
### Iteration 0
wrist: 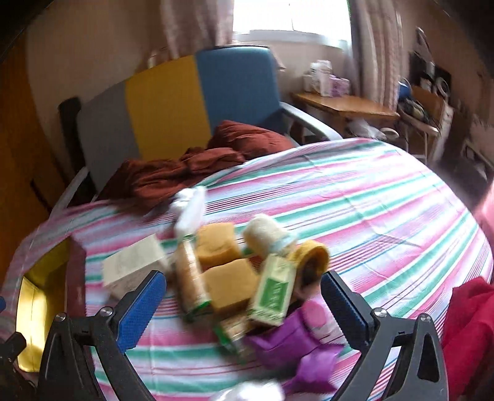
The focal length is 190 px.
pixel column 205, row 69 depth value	67.7 cm.
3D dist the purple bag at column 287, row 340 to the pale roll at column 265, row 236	13.2 cm.
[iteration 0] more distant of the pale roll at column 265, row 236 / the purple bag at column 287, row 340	The pale roll.

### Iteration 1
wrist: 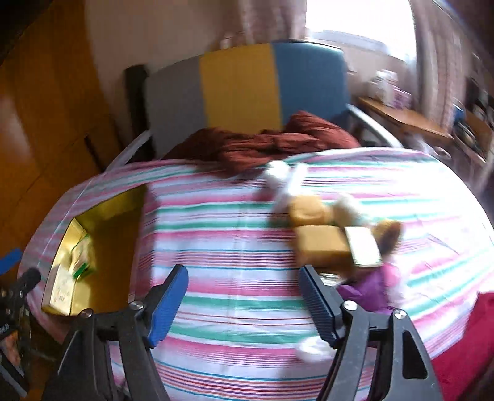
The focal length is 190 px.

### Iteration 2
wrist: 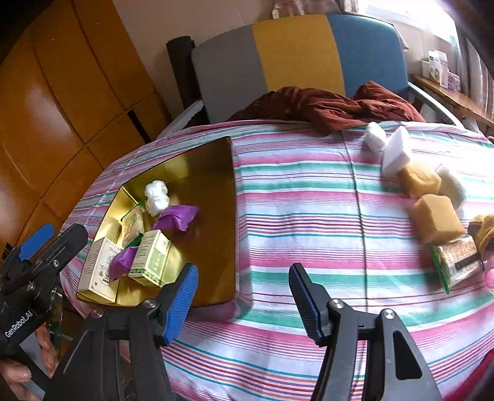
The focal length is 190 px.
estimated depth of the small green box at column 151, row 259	21.0 cm.
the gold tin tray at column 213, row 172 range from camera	33.7 cm.

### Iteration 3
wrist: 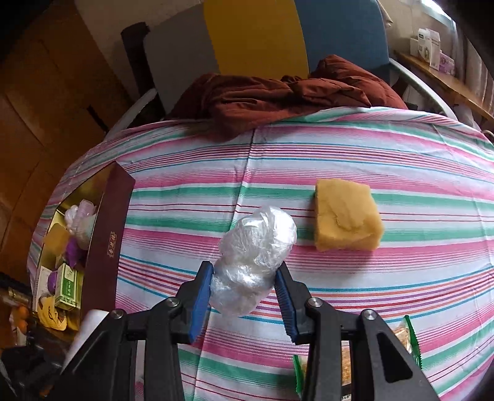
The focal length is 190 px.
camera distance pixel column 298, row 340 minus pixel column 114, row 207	-16.8 cm.

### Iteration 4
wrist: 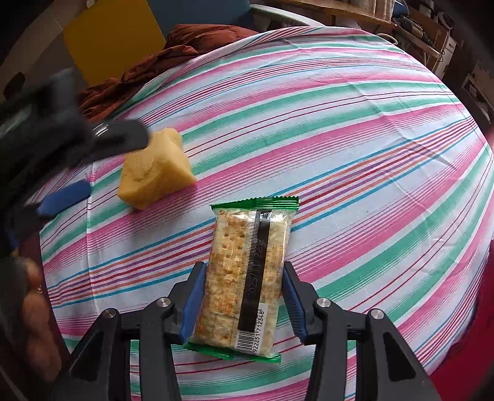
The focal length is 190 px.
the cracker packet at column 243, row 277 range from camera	10.4 cm.
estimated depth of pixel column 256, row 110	17.1 cm.
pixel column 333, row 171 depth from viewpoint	13.9 cm.
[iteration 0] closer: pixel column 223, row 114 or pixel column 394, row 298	Pixel column 394, row 298.
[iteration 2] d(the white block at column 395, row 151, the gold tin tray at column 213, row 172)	31.0 cm.
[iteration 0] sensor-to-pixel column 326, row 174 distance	36.5 cm.
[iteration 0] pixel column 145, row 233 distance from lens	31.7 cm.
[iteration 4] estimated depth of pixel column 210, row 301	10.1 cm.
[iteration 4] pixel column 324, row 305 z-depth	6.9 cm.
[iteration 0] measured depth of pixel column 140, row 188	35.6 cm.
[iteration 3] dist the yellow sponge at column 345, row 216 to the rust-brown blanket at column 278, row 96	21.3 cm.
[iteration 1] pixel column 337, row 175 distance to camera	36.0 cm.
